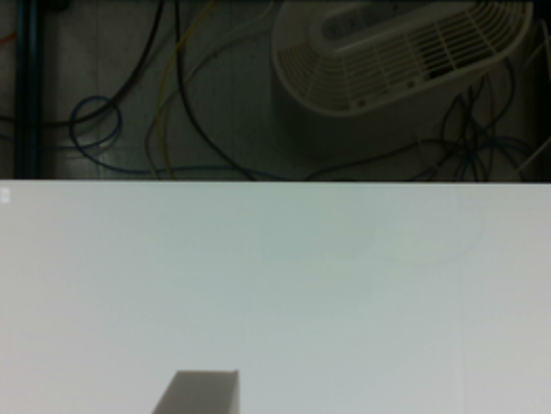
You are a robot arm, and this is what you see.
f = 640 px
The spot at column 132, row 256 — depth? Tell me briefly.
The depth is 0.451 m.
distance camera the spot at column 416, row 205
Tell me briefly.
Around 0.454 m.
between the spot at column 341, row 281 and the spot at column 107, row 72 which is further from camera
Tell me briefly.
Probably the spot at column 107, row 72.
